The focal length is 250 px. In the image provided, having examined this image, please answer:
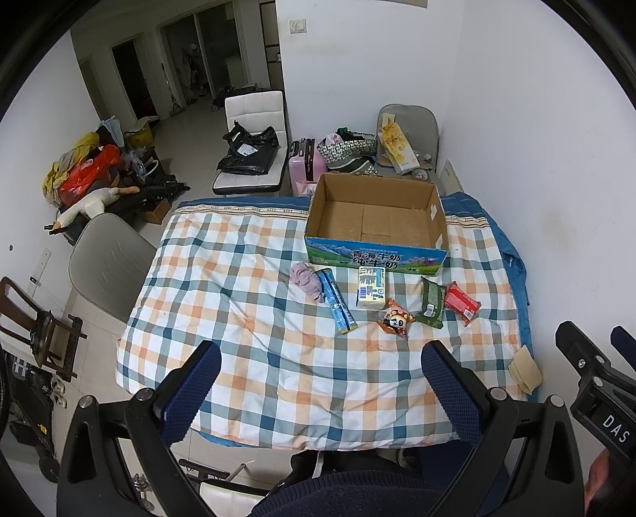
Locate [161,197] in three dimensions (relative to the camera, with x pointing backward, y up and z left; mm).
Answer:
(-1765, 641, 1406)

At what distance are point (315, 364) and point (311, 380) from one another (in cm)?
3.6

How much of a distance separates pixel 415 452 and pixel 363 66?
5.794 feet

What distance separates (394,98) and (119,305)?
177.2 cm

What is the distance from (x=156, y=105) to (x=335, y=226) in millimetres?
4944

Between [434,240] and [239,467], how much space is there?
1323mm

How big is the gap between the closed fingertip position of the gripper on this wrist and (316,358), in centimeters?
40.8

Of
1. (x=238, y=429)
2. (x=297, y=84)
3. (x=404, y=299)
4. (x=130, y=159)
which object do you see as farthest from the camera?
(x=130, y=159)

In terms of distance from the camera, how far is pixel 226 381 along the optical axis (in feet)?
1.530

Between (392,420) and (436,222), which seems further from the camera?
(436,222)

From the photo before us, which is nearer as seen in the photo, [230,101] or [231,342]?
[231,342]

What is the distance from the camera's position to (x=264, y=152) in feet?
4.503

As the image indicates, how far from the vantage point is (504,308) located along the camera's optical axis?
1.748 feet

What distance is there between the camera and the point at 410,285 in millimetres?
587

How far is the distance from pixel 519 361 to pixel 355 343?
0.461 m

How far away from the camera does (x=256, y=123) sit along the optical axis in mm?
1335

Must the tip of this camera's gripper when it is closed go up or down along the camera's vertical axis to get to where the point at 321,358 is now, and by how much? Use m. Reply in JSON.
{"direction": "down", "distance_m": 0.158}

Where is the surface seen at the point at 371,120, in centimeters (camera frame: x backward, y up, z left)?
(-128.1, 92.6, -32.0)

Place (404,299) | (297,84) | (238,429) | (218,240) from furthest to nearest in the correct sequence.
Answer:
(297,84)
(218,240)
(404,299)
(238,429)

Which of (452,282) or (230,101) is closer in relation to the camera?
(452,282)

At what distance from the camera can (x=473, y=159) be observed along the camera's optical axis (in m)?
0.893

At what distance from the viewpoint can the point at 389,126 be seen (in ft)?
3.957

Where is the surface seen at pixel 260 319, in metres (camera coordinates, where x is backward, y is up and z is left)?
(-0.550, -0.114, 0.137)

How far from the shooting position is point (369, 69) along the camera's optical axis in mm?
995

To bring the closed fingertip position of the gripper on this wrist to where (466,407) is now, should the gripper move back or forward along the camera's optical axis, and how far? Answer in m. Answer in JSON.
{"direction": "back", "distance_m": 0.062}

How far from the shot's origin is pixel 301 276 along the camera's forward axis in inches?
22.44

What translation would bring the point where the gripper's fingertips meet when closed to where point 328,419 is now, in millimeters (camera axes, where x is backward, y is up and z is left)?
(-305, -272, -19)
